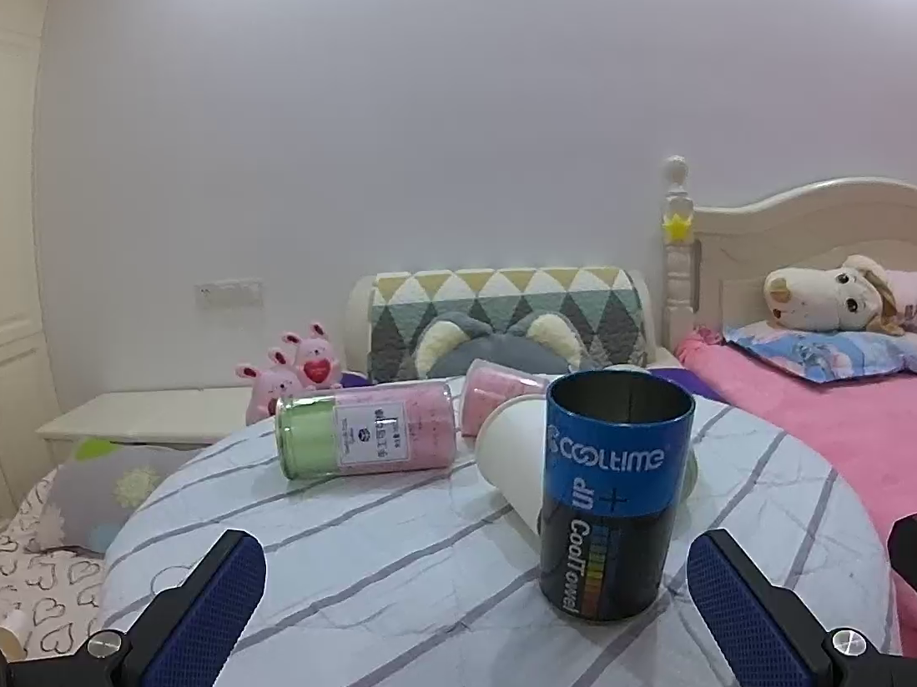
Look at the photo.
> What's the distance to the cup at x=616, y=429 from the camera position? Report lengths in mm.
approx. 189 millimeters
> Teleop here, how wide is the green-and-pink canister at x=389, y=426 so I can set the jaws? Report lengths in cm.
approx. 6.4 centimeters
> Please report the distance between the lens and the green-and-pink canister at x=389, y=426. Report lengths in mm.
approx. 367 millimeters
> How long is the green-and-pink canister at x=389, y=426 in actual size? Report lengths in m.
approx. 0.132 meters
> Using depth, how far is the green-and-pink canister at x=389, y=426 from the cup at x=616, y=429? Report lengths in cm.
approx. 21.2 centimeters
